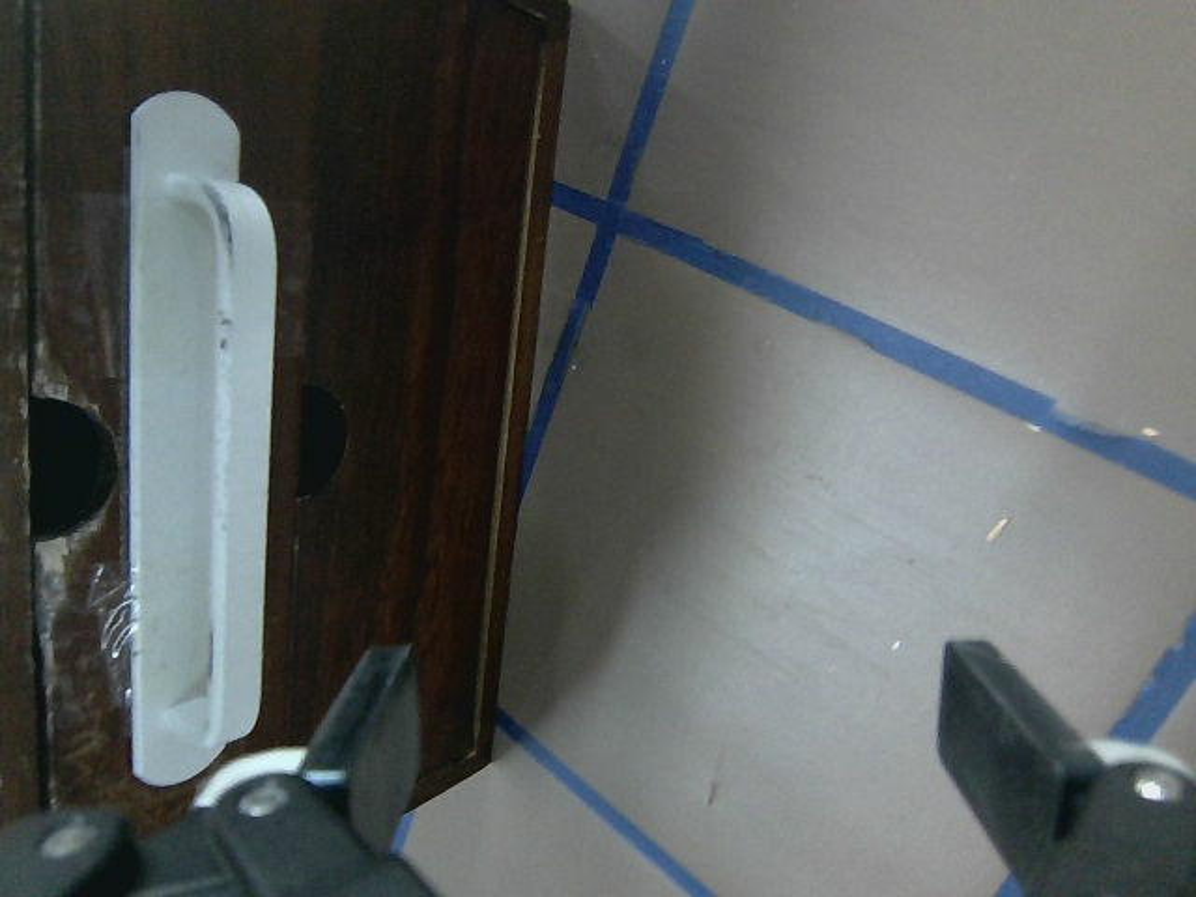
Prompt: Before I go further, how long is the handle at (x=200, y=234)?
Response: Around 19.6 cm

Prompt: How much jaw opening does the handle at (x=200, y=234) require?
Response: Around 3.9 cm

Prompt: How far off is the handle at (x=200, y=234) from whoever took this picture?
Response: Around 22.9 cm

